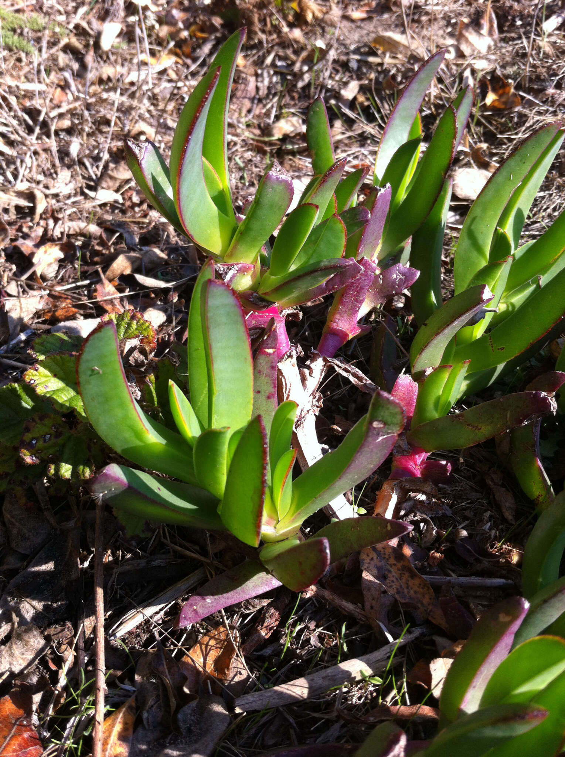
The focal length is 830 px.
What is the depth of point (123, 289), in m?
0.521
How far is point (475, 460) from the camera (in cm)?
42.8
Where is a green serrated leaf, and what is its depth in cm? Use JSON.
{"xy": [57, 382], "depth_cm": 39.7}
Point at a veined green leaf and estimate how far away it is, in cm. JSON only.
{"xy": [193, 172], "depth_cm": 37.8}
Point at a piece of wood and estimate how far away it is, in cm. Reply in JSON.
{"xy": [324, 677], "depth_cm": 36.1}
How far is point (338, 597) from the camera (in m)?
0.385
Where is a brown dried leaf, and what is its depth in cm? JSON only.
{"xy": [402, 580], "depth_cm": 38.4}
